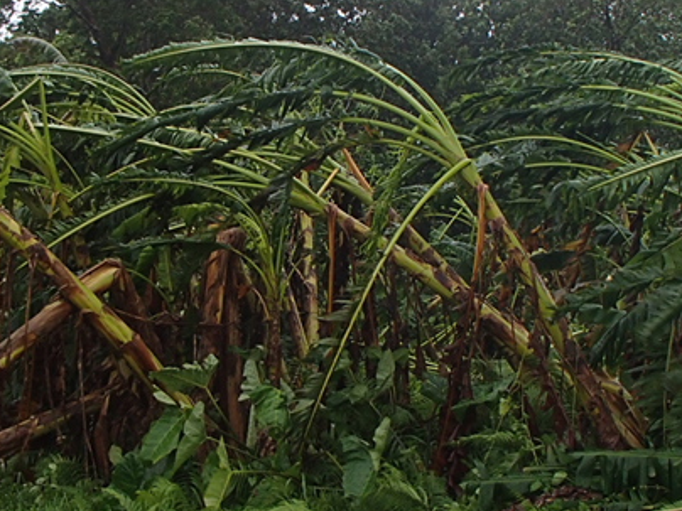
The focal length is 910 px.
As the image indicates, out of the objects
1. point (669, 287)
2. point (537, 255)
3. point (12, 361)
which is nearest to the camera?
point (669, 287)

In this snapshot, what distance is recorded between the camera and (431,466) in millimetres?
2936

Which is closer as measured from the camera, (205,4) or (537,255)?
(537,255)

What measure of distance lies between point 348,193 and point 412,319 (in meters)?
1.19

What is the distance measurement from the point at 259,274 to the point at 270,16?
2378 cm

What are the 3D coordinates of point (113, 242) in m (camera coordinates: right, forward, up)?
(-0.83, 3.30, 0.05)

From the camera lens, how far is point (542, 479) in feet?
8.71

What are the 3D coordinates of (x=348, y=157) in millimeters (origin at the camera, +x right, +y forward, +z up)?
(31, 3808, 410)

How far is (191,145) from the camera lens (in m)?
3.47

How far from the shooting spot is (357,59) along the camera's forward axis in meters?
3.14

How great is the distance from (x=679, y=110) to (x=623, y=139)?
2.49ft

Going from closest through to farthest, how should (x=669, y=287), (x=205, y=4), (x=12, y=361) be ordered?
(x=669, y=287)
(x=12, y=361)
(x=205, y=4)

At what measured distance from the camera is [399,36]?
24.8 meters

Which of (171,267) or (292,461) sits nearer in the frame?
(292,461)

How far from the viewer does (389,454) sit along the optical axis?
2.95m

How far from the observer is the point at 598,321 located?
98.6 inches

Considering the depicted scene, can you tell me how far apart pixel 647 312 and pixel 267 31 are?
24.5 meters

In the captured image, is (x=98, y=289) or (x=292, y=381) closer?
(x=98, y=289)

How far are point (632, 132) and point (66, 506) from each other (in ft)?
8.51

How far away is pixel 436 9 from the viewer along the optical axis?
2592 centimetres

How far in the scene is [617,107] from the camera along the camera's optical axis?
10.9 feet

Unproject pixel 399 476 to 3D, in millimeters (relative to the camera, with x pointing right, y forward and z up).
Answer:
(169, 2647, -645)

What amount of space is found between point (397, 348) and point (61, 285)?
116 cm
